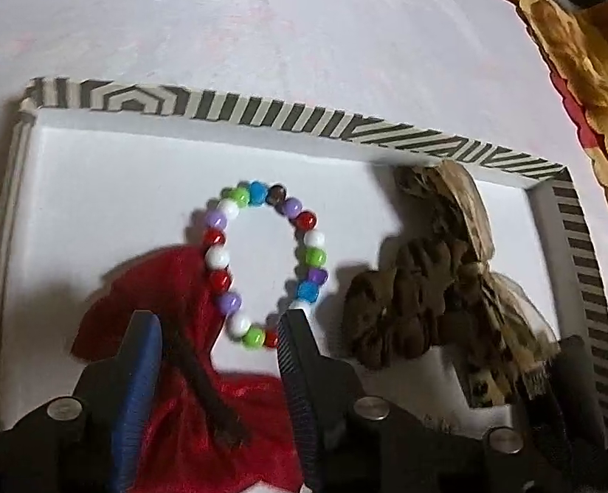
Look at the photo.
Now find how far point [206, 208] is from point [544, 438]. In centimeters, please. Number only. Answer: 22.7
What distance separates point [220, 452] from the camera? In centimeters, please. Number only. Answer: 14.8
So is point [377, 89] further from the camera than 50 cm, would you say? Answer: no
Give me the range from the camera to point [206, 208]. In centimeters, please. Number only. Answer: 19.5
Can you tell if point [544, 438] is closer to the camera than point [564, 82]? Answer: yes
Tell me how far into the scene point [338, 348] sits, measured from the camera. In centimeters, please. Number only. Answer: 20.0
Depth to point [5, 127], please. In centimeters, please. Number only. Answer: 16.9
